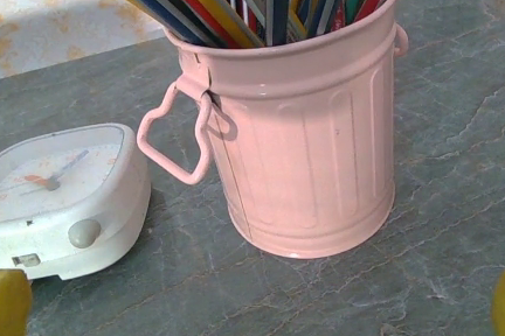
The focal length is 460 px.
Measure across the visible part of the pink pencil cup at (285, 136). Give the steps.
Real span ≈ 9.9 cm
Endpoints: (158, 163), (392, 115)
Span in pixels = √((392 − 158)² + (163 − 115)²) = 239 px
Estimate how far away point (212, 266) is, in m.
0.225
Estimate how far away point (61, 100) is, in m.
0.389
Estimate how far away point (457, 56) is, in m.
0.336
